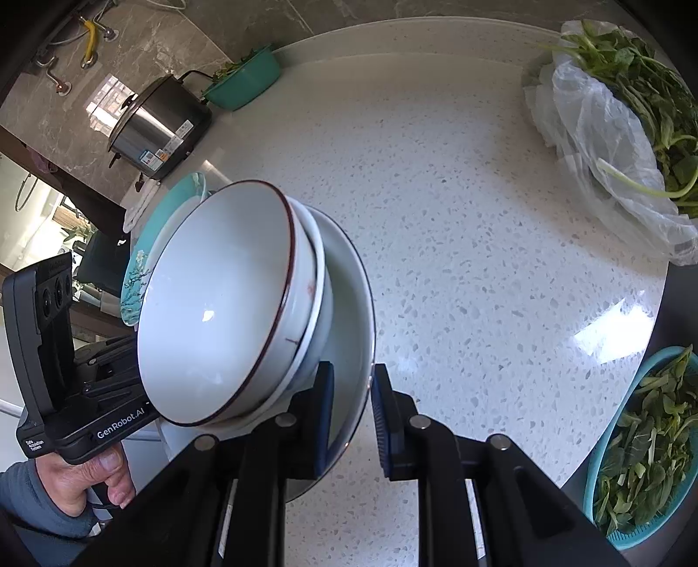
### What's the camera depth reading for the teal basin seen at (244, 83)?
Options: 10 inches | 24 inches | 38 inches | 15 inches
15 inches

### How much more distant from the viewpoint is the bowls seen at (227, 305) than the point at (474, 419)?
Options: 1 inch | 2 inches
1 inch

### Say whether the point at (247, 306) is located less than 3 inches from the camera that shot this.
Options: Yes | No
No

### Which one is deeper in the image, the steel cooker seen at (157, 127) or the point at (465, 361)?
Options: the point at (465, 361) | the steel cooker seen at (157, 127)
the steel cooker seen at (157, 127)

